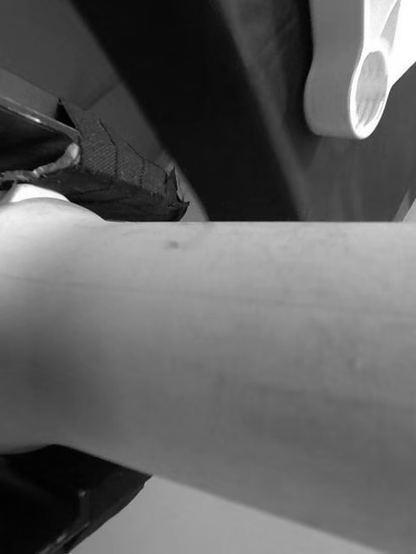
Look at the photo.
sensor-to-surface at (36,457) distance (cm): 7
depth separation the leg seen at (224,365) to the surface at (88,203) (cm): 3
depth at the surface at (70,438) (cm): 6
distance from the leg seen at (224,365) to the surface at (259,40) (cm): 24
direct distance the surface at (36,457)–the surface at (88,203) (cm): 5
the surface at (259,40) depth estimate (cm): 22
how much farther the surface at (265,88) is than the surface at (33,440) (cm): 17
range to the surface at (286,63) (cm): 24
